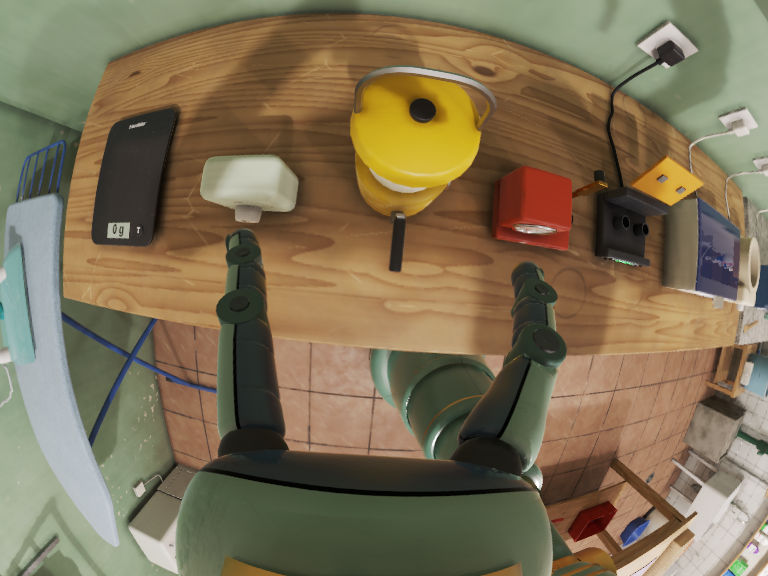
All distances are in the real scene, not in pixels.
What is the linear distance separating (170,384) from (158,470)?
56.1 centimetres

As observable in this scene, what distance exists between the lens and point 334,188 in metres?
0.353

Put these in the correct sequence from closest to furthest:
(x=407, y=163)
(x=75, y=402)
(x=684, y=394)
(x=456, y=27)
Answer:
(x=407, y=163), (x=456, y=27), (x=75, y=402), (x=684, y=394)

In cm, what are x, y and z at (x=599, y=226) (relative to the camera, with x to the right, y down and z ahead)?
(33.5, -9.6, 36.4)

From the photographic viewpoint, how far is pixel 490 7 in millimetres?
274

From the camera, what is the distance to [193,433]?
4.146 ft

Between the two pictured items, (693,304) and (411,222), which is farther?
(693,304)

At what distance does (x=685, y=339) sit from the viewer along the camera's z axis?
0.413 meters

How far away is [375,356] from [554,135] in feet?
3.069

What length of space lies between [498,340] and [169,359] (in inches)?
61.27

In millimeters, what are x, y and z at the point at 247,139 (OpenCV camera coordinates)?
(-188, -205, 339)

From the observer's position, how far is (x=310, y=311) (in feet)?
1.204

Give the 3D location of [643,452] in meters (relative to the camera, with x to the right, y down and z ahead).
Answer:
(2.144, 1.359, 1.468)

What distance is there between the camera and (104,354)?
834 mm

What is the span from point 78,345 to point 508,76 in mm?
1528

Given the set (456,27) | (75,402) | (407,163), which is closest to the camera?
(407,163)

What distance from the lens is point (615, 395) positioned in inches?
53.85

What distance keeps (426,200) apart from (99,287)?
0.554 meters

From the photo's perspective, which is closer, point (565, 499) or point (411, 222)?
point (411, 222)

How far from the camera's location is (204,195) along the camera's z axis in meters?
0.259

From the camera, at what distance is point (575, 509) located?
1.212 m

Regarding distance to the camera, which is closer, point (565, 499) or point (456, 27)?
point (456, 27)

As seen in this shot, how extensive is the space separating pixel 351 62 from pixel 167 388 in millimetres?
1689
